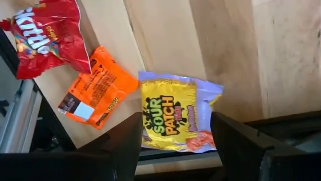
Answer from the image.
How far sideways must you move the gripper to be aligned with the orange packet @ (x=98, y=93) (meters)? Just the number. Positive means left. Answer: 0.075
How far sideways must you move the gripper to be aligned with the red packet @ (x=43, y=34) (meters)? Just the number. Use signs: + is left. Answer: 0.105
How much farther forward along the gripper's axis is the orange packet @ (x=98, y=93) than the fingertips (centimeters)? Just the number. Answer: 5.2
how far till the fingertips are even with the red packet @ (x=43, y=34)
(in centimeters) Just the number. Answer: 3.8
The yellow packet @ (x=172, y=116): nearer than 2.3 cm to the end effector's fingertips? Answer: nope
